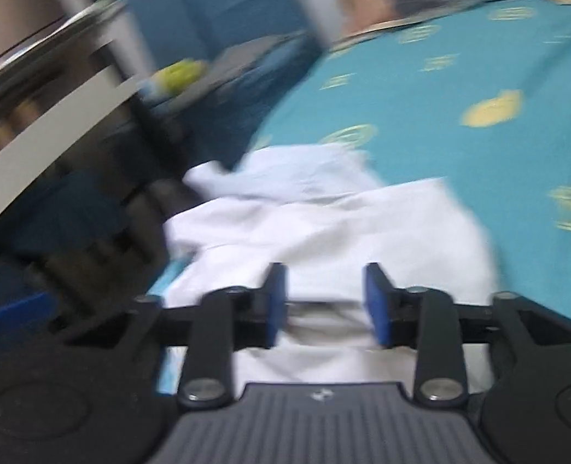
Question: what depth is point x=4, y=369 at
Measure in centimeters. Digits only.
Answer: 5.4

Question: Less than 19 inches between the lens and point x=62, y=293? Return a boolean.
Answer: False

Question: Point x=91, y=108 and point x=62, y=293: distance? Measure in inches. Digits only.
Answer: 25.9

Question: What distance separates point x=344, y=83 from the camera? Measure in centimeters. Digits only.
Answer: 66.8

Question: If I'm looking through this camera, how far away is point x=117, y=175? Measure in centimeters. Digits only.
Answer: 148.2

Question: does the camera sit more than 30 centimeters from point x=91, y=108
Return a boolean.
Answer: True

